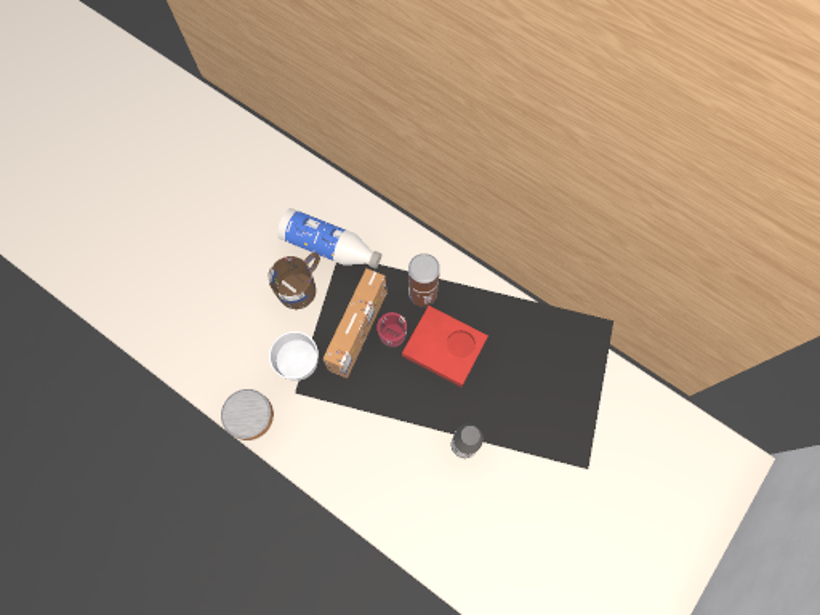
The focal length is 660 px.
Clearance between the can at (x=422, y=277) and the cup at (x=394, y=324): 43 millimeters
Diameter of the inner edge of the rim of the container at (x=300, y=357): 81 millimeters
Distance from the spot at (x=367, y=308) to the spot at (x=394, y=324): 99 millimeters
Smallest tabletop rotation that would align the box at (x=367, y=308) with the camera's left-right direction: 67 deg
